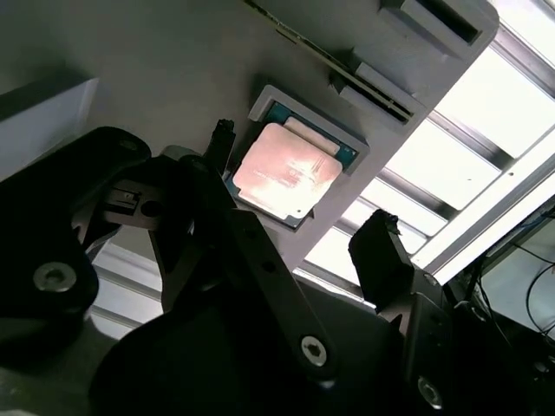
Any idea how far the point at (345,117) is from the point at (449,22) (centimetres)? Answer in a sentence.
Between the point at (345,117) and the point at (449,22), the distance is 5.6 centimetres.
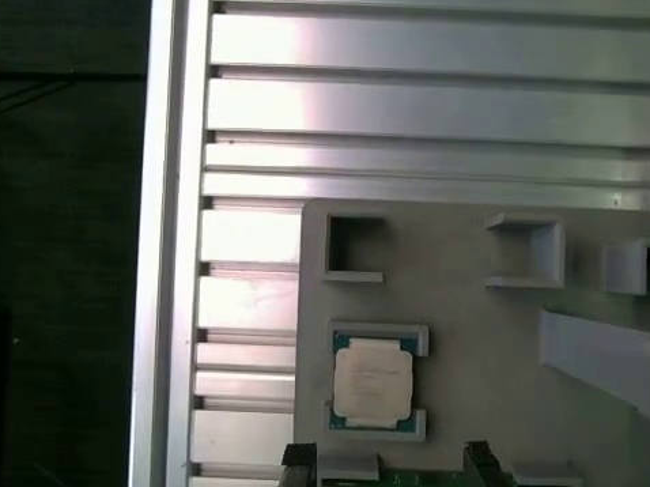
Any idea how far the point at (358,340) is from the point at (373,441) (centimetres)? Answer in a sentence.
Between the point at (358,340) and the point at (373,441), the distance is 6.2 centimetres.
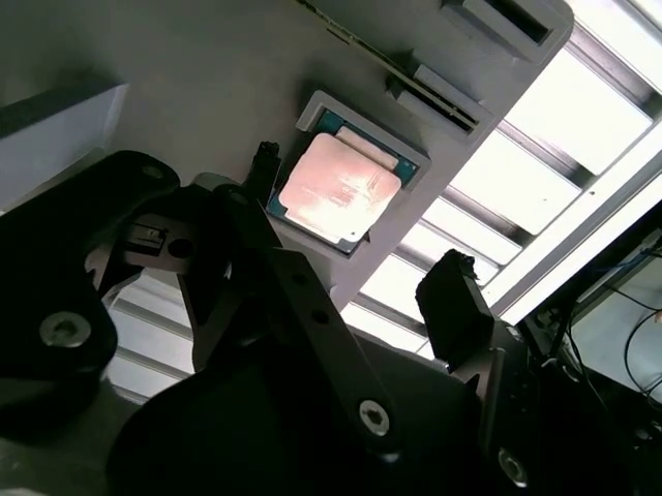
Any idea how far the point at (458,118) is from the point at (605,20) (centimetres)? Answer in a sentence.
Between the point at (458,118) and the point at (605,20), the distance is 7.6 centimetres.
